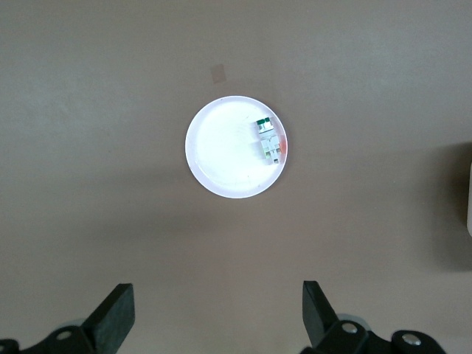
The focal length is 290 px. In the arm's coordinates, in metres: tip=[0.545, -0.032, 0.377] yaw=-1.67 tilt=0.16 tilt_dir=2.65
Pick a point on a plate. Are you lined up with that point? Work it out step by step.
Plate: at (226, 160)
Where the gripper would land: (245, 166)
Gap right in the image ≈ -0.033 m
Gap up in the image ≈ 0.011 m
Image right, in the arm's axes = (cos(yaw), sin(yaw)) = (cos(-1.67), sin(-1.67)) = (-0.099, -0.995)
Image up, in the arm's axes = (-sin(yaw), cos(yaw)) = (0.995, -0.099)
Move = gap right × image right + gap up × image up = -0.033 × (-0.099, -0.995) + 0.011 × (0.995, -0.099) = (0.014, 0.032) m
Target = tip + move = (0.545, -0.032) + (0.014, 0.032) = (0.559, 0.000) m
Distance to move = √(0.014² + 0.032²) = 0.035 m
Lined up (within 0.02 m)? 0.035 ≥ 0.02, so no
